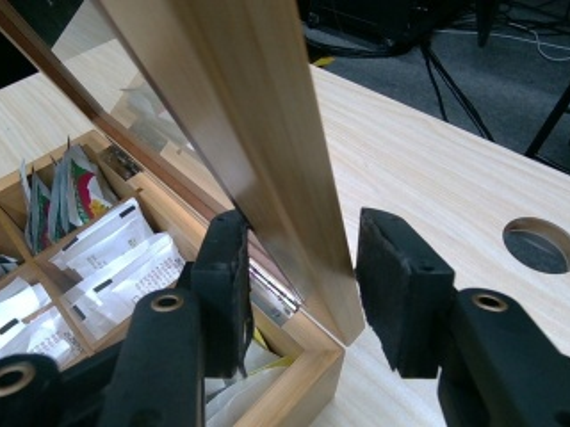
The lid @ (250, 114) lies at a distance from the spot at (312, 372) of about thirteen centimetres.
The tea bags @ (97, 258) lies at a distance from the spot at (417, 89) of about one hundred fifty centimetres.
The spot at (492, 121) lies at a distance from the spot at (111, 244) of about one hundred forty-three centimetres.
